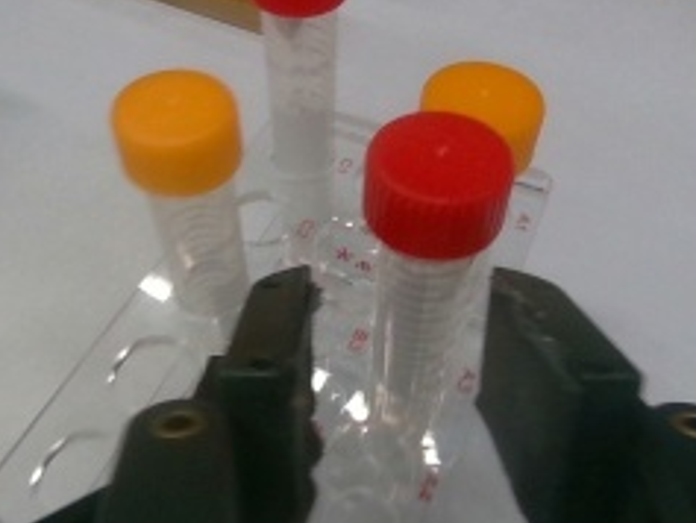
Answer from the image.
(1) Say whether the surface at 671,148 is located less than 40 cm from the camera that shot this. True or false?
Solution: True.
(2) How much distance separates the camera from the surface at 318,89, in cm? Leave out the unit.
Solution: 14.9
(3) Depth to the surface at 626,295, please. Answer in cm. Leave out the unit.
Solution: 23.4
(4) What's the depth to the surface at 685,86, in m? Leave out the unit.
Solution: 0.314
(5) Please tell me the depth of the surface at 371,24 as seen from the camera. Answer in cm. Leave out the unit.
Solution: 34.2
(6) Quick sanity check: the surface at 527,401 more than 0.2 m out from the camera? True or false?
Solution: False.
